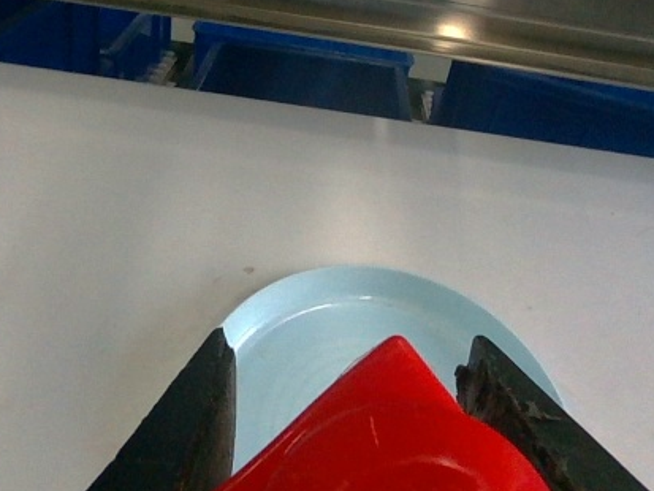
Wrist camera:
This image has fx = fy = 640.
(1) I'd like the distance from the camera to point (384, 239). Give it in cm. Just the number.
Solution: 40.5
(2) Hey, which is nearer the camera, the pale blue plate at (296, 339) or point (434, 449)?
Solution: point (434, 449)
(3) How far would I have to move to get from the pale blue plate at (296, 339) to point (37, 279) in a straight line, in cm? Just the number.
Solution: 14.8
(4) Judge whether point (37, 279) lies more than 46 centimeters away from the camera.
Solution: No.
